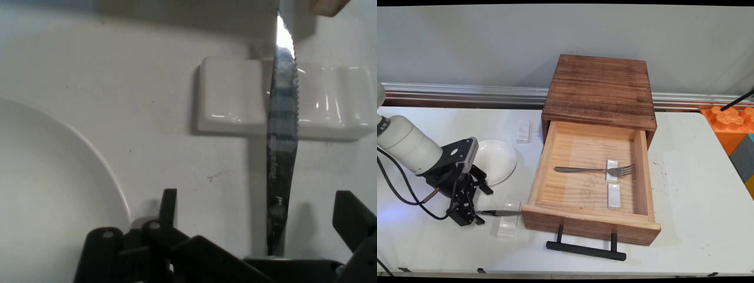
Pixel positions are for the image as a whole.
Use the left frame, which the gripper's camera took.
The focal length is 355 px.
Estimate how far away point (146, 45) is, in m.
0.224
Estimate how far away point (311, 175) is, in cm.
21.4
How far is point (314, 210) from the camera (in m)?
0.210
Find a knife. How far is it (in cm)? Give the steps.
Position in the image: (282, 171)
Opposite edges: (266, 133), (297, 133)
Span in the image = 297 − 266 = 31 px
Physical span ≈ 1.7 cm
Distance = focal length × physical span / span in the image = 355 × 1.7 / 31 = 19.5 cm
